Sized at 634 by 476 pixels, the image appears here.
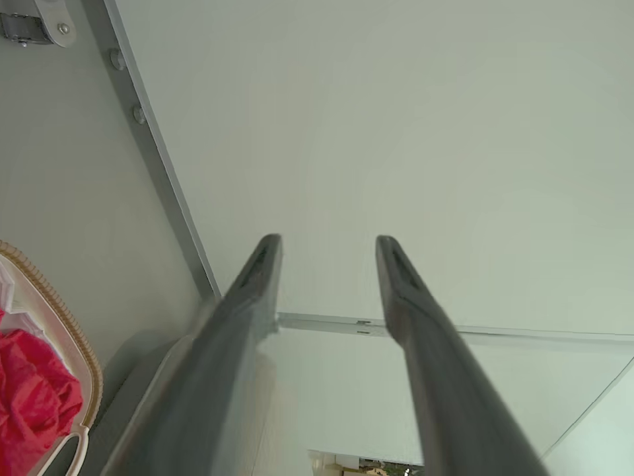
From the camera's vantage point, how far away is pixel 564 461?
4.167 ft

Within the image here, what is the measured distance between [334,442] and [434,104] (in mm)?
1524

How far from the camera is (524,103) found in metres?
0.490

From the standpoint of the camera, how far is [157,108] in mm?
598

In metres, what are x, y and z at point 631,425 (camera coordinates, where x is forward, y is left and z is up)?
(1.026, -1.064, -0.636)

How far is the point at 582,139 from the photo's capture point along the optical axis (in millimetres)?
504

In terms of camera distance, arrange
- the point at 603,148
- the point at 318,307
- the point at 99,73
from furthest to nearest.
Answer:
the point at 318,307, the point at 99,73, the point at 603,148

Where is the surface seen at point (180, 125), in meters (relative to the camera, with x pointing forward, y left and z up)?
(0.613, 0.263, 0.219)

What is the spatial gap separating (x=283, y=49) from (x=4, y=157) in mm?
431

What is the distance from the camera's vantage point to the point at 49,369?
1.222 feet

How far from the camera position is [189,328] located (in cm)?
92.3

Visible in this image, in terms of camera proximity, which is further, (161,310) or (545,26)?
(161,310)

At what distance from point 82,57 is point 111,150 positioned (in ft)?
0.536

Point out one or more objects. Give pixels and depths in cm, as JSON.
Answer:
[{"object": "pale wall panel", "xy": [490, 132], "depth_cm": 52.9}]

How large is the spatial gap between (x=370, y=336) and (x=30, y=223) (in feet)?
2.700

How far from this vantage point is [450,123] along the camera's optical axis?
53.2 cm

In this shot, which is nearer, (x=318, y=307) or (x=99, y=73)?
(x=99, y=73)

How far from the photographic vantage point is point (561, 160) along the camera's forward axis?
534 mm
